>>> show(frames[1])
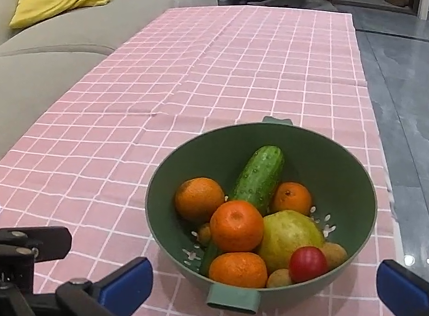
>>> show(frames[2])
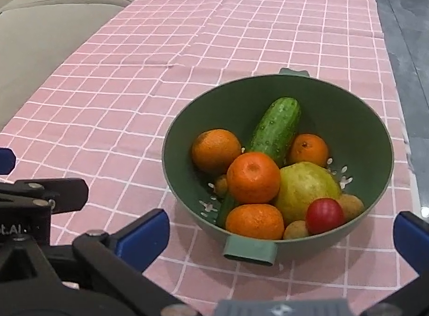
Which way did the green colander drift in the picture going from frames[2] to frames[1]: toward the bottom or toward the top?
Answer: toward the bottom
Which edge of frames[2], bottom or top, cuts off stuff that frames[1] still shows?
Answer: top
